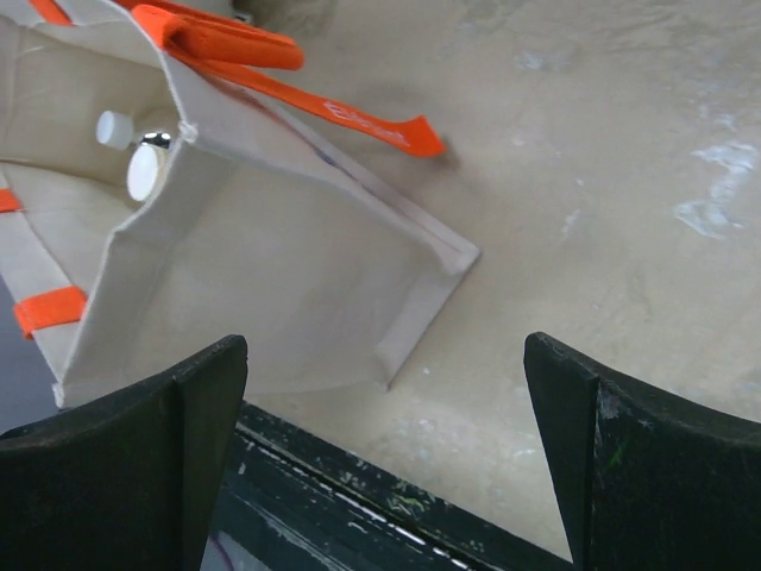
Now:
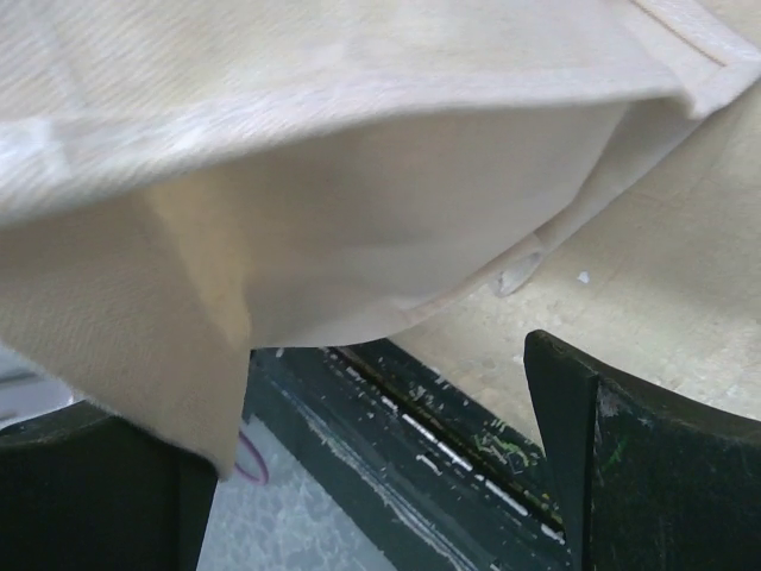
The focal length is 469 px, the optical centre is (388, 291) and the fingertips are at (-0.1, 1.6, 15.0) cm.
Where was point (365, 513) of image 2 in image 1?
out of view
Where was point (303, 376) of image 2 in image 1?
[261, 485]
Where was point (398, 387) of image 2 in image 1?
[333, 476]
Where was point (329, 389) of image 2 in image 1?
[281, 490]
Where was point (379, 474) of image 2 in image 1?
[324, 548]
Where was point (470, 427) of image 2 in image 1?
[383, 494]
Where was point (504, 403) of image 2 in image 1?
[399, 465]
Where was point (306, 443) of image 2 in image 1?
[266, 540]
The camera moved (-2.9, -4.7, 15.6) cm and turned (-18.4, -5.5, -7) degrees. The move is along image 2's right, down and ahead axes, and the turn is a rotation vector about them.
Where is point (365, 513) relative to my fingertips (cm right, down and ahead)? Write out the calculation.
Match in image 1: out of view, so can't triangulate
Depth by eye ≈ 34.8 cm
Right of the camera = (x - centre x) * depth / focal length = (365 - 388) * 34.8 / 469 = -1.7 cm
Down from the camera = (y - centre y) * depth / focal length = (513 - 291) * 34.8 / 469 = 16.5 cm
From the fingertips = (right, down, depth) - fingertips = (-1.7, 16.5, 34.8) - (-0.1, 1.6, 15.0) = (-1.6, 14.9, 19.8) cm
Is that point where the fingertips would close? no
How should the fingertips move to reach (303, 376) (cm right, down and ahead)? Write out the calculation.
Match in image 1: (261, 485)
Lens distortion: small
Without the rotation = (261, 485) rotated by (18.4, 5.5, 7) degrees = (304, 310)
Shift in y = 310 - 376 = -66 px
Pixels from centre = 310 - 291 = 19 px
Depth = (focal length * move down - pixels from centre * move ahead) / shift = (469 * (-4.7) - 19 * 15.6) / (-66) = (-2204.3 - 296.4) / (-66) = -2500.7 / (-66) = 37.9 cm
Right of the camera = (x - centre x) * depth / focal length = (303 - 388) * 37.9 / 469 = -6.9 cm
Down from the camera = (y - centre y) * depth / focal length = (376 - 291) * 37.9 / 469 = 6.9 cm
From the fingertips = (right, down, depth) - fingertips = (-6.9, 6.9, 37.9) - (-0.1, 1.6, 15.0) = (-6.8, 5.3, 22.9) cm
Is that point where the fingertips would close? no
